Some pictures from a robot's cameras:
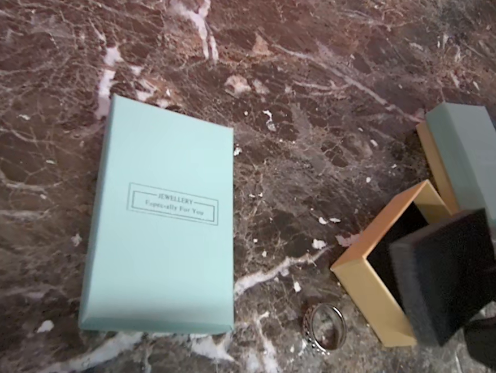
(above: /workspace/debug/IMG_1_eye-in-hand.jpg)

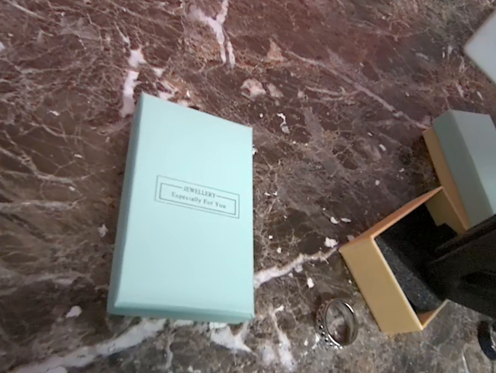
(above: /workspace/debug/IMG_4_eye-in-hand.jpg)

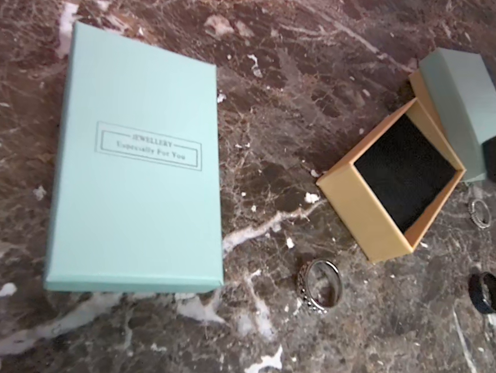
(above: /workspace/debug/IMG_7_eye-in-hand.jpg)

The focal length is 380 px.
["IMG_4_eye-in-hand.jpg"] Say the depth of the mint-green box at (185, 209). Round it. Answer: 15 cm
